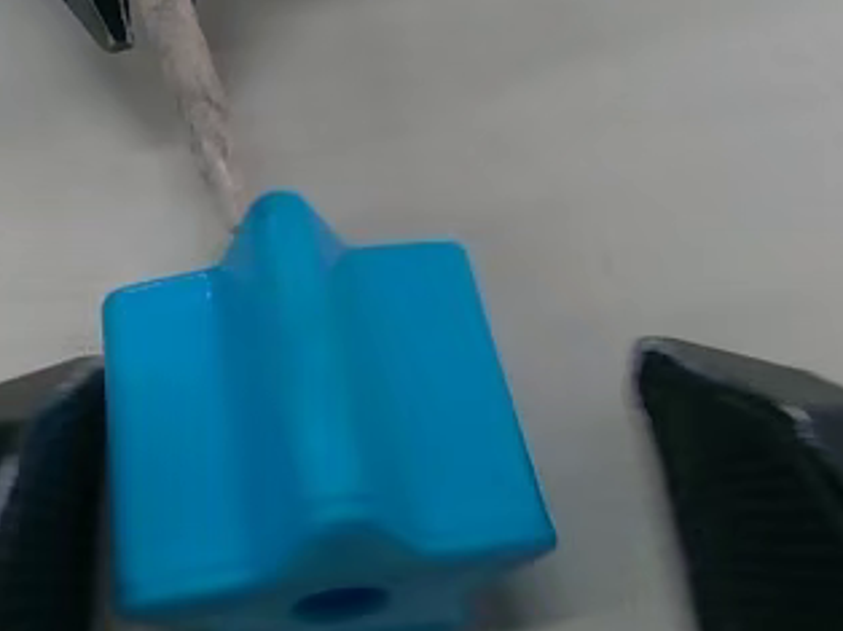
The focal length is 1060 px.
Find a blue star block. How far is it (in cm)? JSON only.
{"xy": [320, 473], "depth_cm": 7.1}
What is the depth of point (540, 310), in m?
0.105
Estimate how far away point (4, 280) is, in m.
0.113
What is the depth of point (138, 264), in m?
0.112
